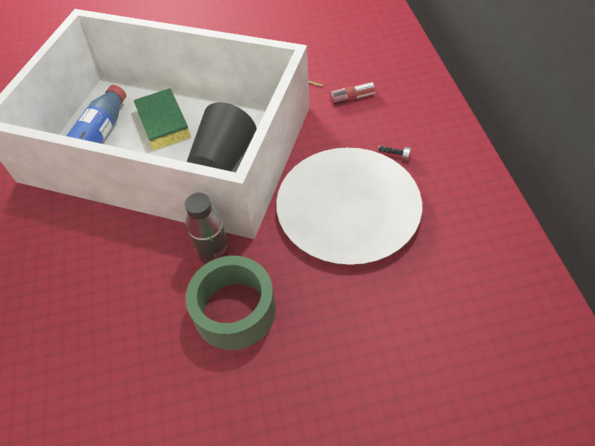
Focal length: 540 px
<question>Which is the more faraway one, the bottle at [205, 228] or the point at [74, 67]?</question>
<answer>the point at [74, 67]</answer>
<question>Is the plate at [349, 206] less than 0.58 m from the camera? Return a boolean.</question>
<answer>false</answer>
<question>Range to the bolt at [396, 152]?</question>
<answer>0.791 m</answer>
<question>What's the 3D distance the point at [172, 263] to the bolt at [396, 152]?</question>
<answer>0.356 m</answer>
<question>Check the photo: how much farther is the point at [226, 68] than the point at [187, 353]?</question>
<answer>0.191 m</answer>
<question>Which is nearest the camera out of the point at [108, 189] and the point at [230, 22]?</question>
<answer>the point at [108, 189]</answer>
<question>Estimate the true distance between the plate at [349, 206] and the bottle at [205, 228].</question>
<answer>0.210 m</answer>
